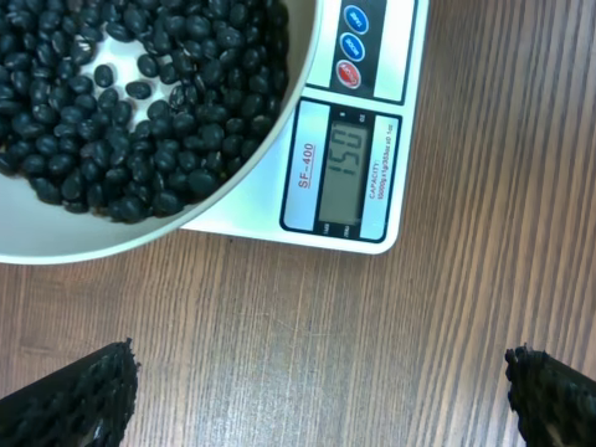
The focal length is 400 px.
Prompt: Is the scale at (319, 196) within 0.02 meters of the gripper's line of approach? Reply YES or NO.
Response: YES

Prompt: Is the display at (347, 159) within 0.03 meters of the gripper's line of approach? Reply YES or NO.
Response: YES

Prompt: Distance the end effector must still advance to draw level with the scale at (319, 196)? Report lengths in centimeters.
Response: 11.8 centimeters

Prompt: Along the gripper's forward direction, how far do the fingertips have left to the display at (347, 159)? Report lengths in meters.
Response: 0.128 meters

